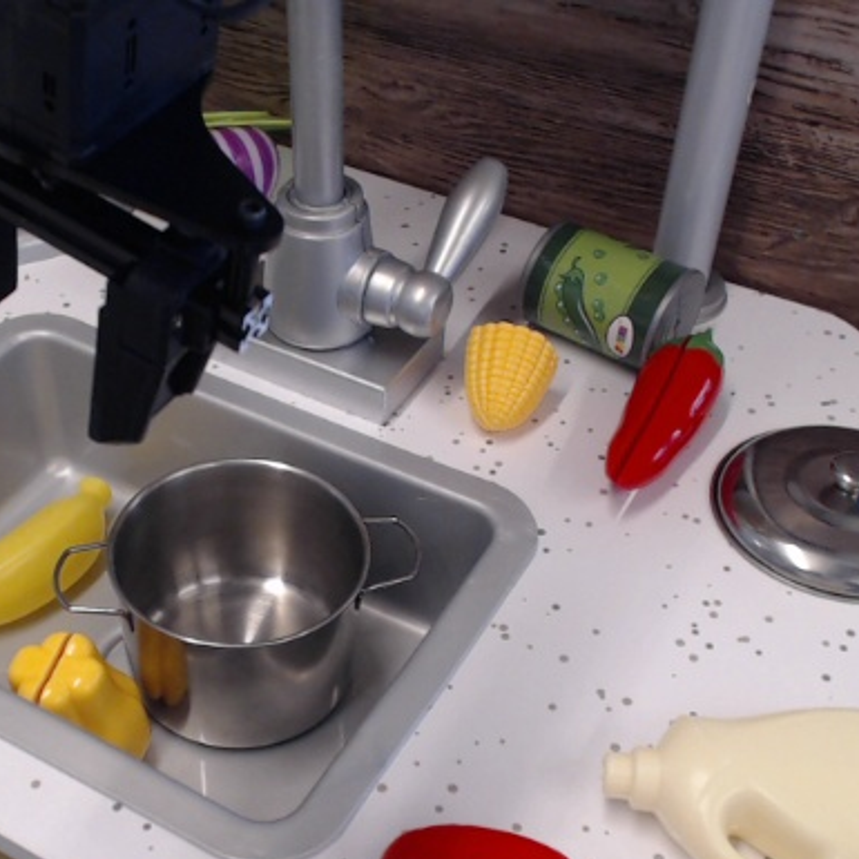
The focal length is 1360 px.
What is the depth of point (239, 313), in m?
0.261
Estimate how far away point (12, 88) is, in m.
0.246
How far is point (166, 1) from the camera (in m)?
0.248
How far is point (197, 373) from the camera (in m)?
0.300
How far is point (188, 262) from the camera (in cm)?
25.9
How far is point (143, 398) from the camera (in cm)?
28.0
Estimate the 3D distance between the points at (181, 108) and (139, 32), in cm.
2.5
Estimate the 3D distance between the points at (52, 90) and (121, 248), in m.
0.035
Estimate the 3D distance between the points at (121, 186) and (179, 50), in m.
0.032
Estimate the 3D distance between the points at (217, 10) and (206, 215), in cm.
4.7
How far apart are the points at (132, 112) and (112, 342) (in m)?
0.044
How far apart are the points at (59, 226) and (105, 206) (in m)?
0.010
